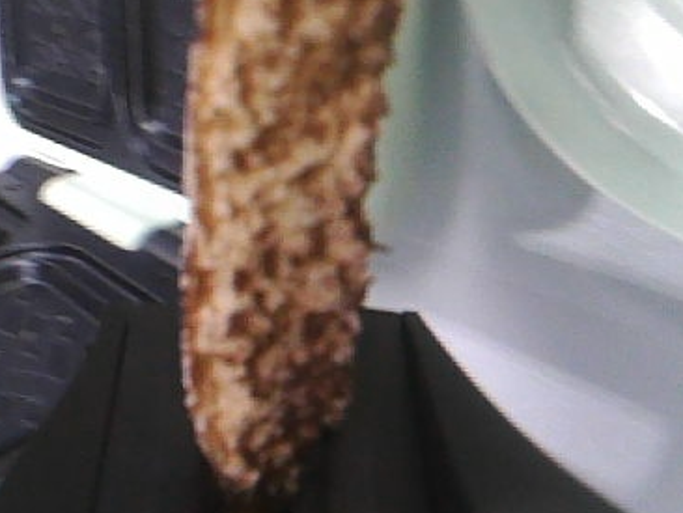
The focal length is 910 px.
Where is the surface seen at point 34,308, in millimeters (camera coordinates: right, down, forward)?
(-97, 17, 286)

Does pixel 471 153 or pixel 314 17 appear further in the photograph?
pixel 471 153

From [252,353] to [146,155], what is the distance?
261 millimetres

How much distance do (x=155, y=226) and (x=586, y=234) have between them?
144 mm

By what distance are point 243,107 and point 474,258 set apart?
231 mm

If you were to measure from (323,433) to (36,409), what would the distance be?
161 mm

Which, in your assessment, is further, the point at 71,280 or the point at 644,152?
the point at 71,280

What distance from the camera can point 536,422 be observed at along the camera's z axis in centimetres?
29.2

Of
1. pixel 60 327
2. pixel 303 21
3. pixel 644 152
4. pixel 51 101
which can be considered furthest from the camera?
pixel 51 101

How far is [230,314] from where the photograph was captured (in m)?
0.080

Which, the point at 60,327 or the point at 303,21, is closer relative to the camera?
the point at 303,21

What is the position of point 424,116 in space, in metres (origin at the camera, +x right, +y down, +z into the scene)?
(0.027, -0.046, 0.299)

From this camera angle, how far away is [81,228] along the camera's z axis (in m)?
0.330

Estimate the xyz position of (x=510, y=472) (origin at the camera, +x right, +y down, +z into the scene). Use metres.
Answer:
(0.014, 0.018, 0.084)

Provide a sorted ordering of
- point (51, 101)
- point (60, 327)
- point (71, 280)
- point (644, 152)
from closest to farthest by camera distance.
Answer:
point (644, 152) → point (60, 327) → point (71, 280) → point (51, 101)

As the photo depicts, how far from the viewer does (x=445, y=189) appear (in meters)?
0.301

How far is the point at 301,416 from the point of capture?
0.087 meters

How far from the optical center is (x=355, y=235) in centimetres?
7.9

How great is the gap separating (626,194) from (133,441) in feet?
0.559

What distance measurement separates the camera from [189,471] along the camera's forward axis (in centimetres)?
8.4

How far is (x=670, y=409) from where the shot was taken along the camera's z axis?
25.6cm

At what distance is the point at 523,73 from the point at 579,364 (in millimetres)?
87

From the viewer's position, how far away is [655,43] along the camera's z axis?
9.07 inches
